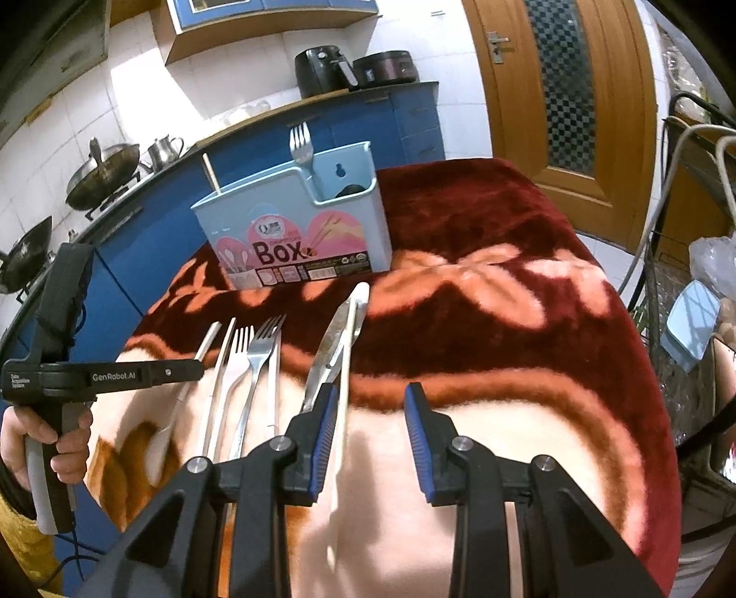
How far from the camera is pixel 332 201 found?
0.708ft

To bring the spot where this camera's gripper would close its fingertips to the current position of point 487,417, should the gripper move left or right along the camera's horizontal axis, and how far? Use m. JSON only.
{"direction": "right", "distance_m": 0.063}

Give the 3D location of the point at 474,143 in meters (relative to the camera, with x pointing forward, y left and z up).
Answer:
(1.234, -0.575, 0.949)

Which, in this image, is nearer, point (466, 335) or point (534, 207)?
point (466, 335)

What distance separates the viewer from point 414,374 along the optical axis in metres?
0.167

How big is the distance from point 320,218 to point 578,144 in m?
1.396

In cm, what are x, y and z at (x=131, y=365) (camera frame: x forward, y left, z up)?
(12.7, 14.6, -2.8)

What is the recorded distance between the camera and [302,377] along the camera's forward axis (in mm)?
188

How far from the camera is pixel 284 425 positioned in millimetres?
164

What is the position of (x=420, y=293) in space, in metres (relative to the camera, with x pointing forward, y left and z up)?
(0.217, -0.040, 0.020)

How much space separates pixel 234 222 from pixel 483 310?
0.768 ft

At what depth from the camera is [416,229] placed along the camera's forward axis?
29.5 centimetres

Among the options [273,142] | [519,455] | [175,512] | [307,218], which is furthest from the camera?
[273,142]

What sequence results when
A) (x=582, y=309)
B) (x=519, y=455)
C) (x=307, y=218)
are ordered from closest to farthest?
(x=519, y=455) < (x=582, y=309) < (x=307, y=218)

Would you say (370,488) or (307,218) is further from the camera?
(307,218)

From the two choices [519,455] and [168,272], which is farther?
[168,272]

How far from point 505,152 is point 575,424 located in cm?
150.5

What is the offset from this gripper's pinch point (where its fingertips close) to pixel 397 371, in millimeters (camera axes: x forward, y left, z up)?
(43, -17, 4)

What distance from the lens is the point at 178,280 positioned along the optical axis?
0.395m

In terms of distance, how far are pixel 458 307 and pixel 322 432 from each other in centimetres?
14.1

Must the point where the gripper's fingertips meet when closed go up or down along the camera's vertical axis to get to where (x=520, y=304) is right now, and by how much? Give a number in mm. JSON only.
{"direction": "up", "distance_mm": 47}

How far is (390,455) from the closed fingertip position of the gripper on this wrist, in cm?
3.8

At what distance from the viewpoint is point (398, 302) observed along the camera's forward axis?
0.216m

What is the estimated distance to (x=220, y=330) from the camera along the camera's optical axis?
0.252 meters

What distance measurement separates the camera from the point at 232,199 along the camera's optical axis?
0.222 m

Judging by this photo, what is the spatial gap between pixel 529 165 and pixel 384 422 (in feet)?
4.954

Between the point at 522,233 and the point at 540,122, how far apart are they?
1251 mm
